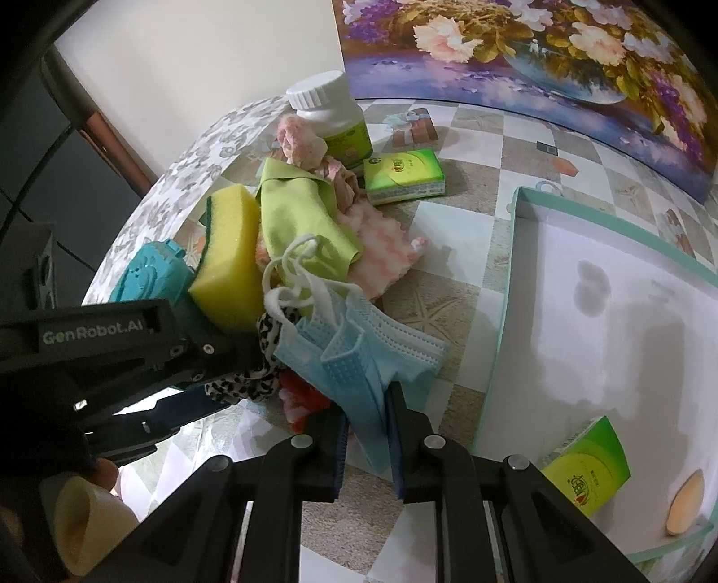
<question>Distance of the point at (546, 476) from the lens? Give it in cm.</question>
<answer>~9.4cm</answer>
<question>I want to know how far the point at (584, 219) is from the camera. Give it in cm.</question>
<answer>~14.6cm</answer>
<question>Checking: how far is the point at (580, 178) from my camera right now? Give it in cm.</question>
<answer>~18.0cm</answer>
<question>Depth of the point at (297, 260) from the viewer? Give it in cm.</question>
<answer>~12.4cm</answer>
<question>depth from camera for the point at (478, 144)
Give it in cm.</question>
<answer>~22.3cm</answer>
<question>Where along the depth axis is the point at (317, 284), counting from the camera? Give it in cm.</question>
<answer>~10.7cm</answer>
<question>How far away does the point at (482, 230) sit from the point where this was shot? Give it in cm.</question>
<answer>~18.4cm</answer>
